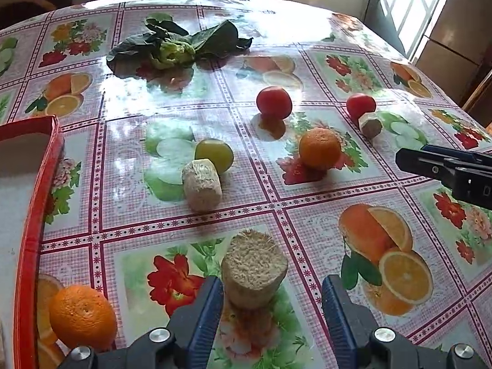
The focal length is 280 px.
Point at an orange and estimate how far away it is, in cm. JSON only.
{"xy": [319, 148], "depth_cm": 20.3}
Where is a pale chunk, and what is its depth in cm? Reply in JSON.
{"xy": [254, 266], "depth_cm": 13.4}
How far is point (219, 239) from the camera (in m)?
0.168
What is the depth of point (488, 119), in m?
0.752
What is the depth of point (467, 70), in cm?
118.5
